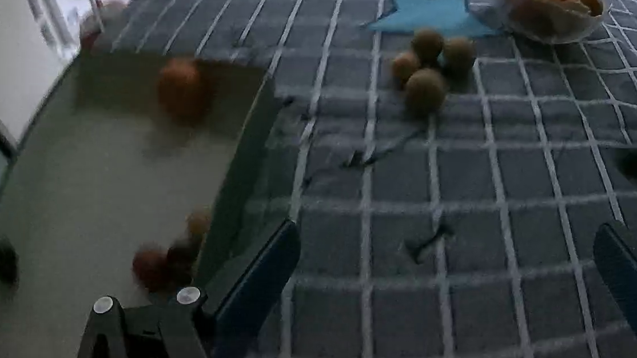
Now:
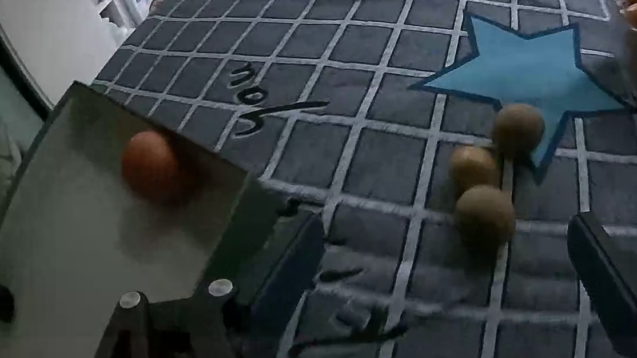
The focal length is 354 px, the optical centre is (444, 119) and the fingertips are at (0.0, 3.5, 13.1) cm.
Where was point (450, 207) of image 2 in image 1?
[394, 89]
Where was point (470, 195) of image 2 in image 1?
[414, 77]
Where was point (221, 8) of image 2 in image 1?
out of view
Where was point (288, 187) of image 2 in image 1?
[284, 89]
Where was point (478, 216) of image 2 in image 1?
[421, 87]
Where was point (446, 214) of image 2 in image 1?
[392, 93]
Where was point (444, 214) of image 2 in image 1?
[390, 94]
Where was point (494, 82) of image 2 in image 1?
[411, 24]
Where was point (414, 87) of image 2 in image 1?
[358, 29]
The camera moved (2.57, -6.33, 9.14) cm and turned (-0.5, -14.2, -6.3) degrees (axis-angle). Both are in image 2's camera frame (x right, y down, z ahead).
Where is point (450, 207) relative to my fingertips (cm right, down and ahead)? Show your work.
Same point in image 1: (394, 89)
Lens distortion: small
With the camera's turn undone = (394, 89) rotated by (0.5, 14.2, 6.3) degrees = (486, 86)
Parallax in y = 86 - 207 = -121 px
Pixels from centre = 86 - 119 = -33 px
Depth = (focal length × move down - pixels from centre × move ahead) / parallax = (354 × (-6.33) - (-33) × 9.14) / (-121) = (-2240.82 - (-301.62)) / (-121) = -1939.2 / (-121) = 16.0 cm
Right of the camera = (x - centre x) × depth / focal length = (450 - 444) × 16.0 / 354 = 0.3 cm
Down from the camera = (y - centre y) × depth / focal length = (207 - 119) × 16.0 / 354 = 4.0 cm
From the fingertips = (right, down, depth) - fingertips = (0.3, 4.0, 16.0) - (0.0, 3.5, 13.1) = (0.3, 0.5, 2.9) cm
Between the fingers? no
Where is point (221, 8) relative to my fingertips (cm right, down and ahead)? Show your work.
Same point in image 1: out of view, so can't triangulate
Depth ≈ 25.4 cm
Right of the camera ≈ -19.6 cm
Down from the camera ≈ -9.7 cm
From the fingertips = (right, down, depth) - fingertips = (-19.6, -9.7, 25.4) - (0.0, 3.5, 13.1) = (-19.6, -13.2, 12.3) cm
Between the fingers? no
